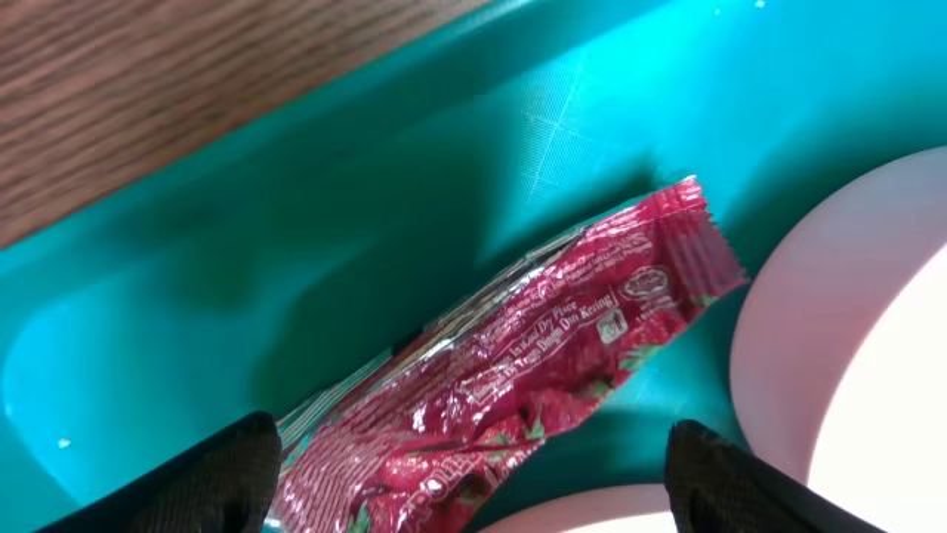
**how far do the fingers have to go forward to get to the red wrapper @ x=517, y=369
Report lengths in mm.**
19 millimeters

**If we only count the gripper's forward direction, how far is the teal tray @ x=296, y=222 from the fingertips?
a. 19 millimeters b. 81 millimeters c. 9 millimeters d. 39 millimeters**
d

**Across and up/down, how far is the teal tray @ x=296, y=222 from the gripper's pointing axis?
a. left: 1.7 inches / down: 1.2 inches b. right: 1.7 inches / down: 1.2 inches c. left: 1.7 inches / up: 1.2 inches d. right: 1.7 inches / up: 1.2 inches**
c

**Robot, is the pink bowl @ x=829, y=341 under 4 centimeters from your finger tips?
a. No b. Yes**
a

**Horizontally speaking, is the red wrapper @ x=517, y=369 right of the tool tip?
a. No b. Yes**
b

